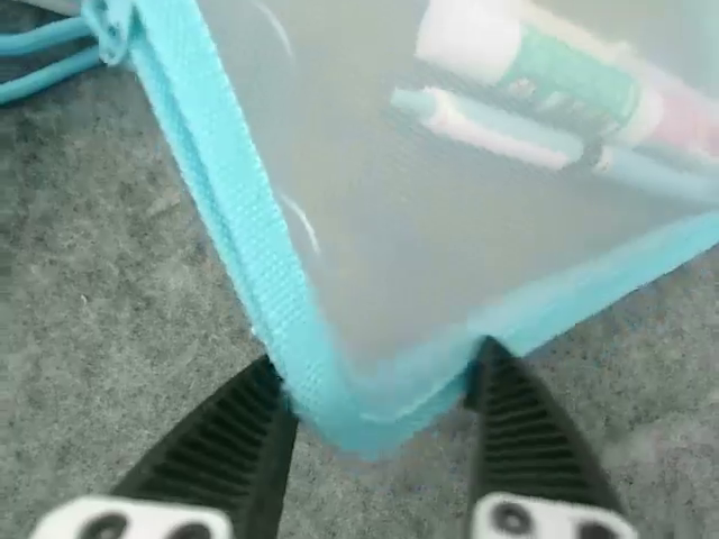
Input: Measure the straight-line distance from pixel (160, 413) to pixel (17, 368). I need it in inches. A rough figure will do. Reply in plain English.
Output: Around 2 inches, point to point.
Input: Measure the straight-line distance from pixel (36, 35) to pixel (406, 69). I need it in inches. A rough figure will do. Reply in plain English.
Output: Around 5 inches, point to point.
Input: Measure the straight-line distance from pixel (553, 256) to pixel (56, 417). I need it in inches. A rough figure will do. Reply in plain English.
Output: Around 7 inches, point to point.
